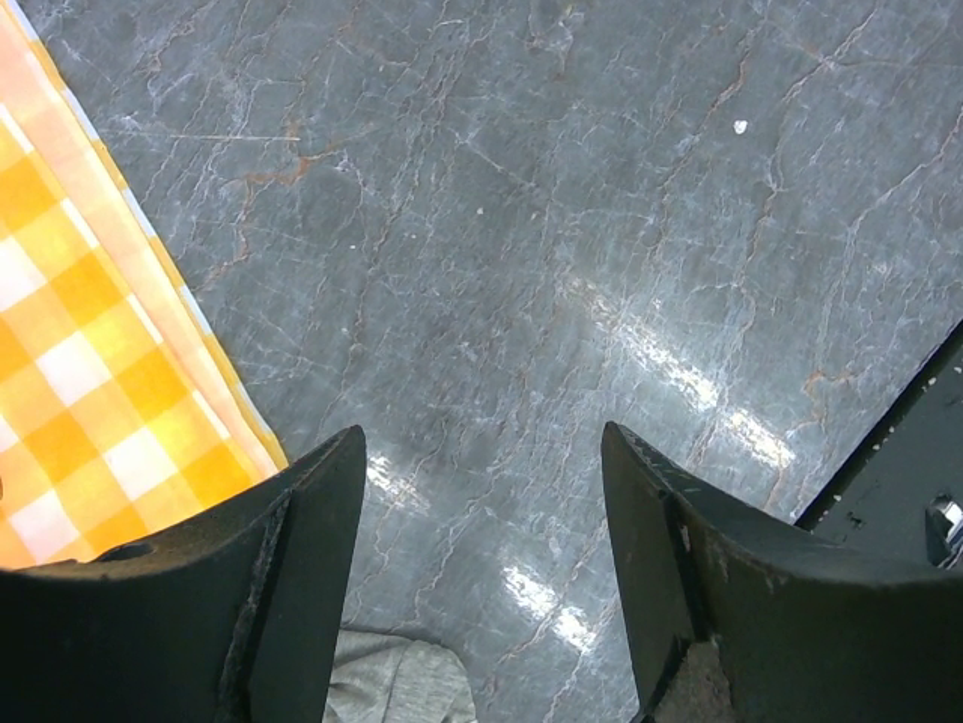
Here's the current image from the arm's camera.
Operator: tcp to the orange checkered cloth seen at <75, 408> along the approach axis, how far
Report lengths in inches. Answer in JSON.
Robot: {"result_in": 2.9}
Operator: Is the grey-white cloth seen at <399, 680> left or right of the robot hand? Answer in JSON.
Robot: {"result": "left"}
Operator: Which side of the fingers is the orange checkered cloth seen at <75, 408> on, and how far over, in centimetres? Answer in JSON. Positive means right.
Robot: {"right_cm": -18.8}
